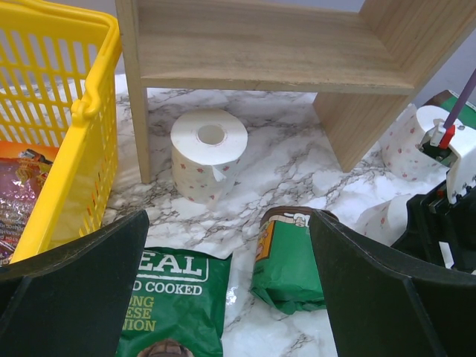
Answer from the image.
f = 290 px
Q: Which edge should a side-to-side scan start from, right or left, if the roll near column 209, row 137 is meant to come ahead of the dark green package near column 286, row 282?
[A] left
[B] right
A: A
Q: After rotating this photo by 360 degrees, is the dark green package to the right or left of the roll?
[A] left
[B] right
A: B
